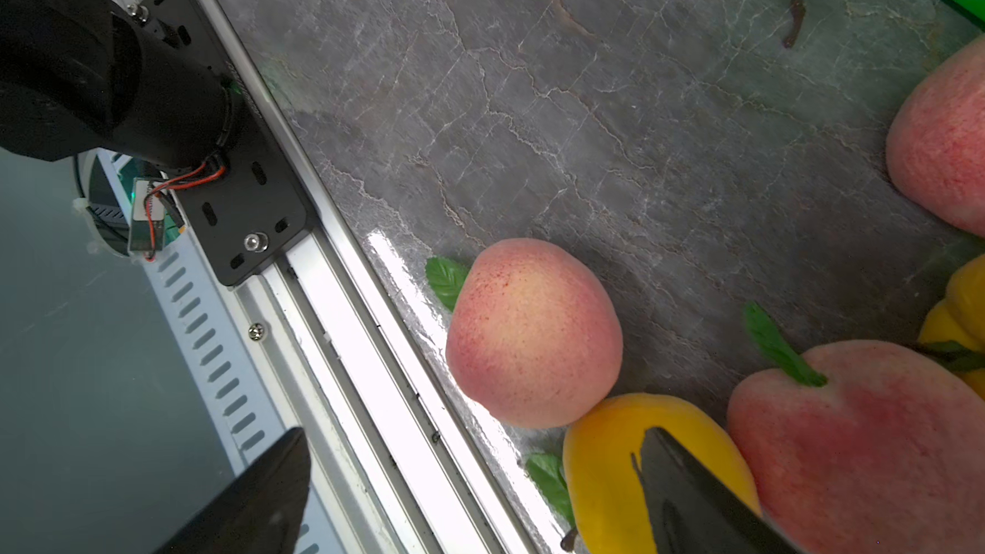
Does the end effector need a leftward or rightward shift to align with the rail? Format: JSON
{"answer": "left"}
Does the TCP fall short of the pink peach after 7.3 centimetres along its heading? Format: JSON
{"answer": false}
Does the TCP fall short of the rail after 7.8 centimetres along its heading? Format: JSON
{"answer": true}
